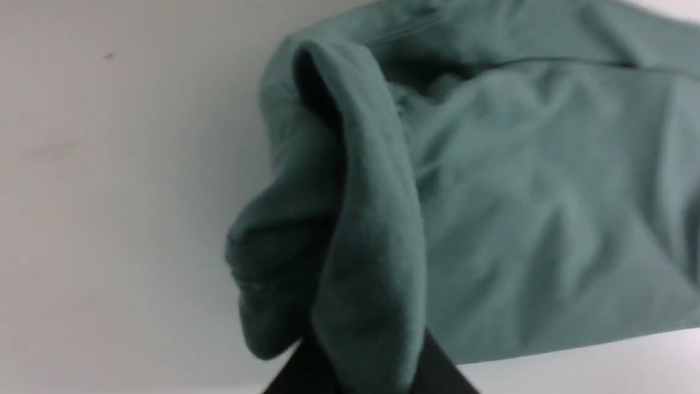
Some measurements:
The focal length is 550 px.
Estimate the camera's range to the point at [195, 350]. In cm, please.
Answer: 29.5 centimetres
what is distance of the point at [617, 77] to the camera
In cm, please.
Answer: 36.7 centimetres
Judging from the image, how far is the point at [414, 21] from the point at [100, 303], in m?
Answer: 0.221 metres
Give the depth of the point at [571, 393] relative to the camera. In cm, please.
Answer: 42.1 centimetres
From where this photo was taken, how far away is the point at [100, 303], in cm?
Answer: 27.4 centimetres
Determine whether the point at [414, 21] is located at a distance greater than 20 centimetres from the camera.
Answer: yes
